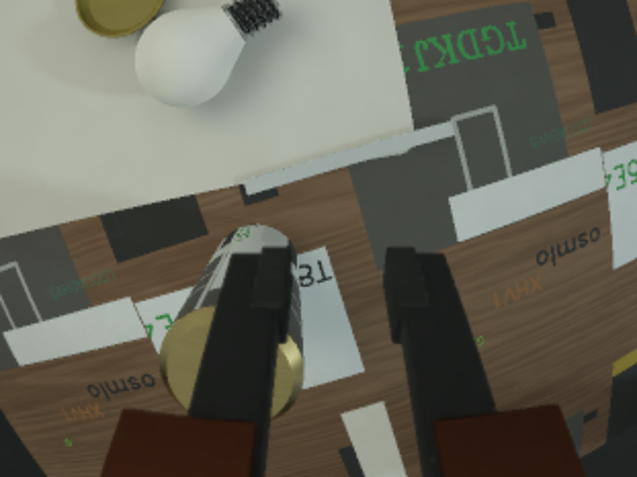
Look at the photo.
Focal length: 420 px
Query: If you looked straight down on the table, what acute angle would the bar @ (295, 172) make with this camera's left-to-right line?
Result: around 16°
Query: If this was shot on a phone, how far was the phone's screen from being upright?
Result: around 75°
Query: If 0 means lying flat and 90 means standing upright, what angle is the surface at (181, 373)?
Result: around 0°
